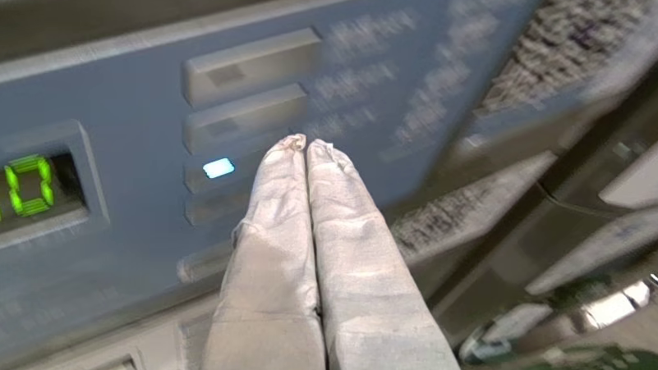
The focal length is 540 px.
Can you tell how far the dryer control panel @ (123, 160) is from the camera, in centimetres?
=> Roughly 10.9 centimetres.
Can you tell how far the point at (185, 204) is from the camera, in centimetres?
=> Roughly 13.8 centimetres.
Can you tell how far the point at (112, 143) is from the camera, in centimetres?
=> Roughly 10.4 centimetres.
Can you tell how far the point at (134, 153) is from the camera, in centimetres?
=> Roughly 10.9 centimetres.
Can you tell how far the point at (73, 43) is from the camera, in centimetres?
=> Roughly 8.4 centimetres.
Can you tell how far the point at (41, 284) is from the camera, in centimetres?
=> Roughly 13.2 centimetres.
